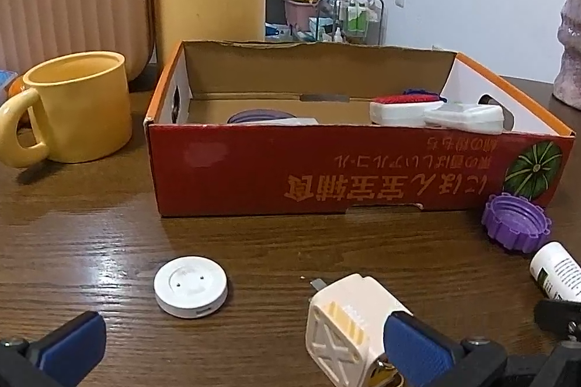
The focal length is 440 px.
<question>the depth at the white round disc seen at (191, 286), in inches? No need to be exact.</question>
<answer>Looks like 9 in.</answer>
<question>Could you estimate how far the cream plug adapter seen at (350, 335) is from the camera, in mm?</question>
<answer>It's roughly 169 mm from the lens.</answer>
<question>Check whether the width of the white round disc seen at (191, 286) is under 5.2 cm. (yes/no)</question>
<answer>yes</answer>
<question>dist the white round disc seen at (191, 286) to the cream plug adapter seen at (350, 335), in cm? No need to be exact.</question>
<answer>Approximately 10 cm.</answer>
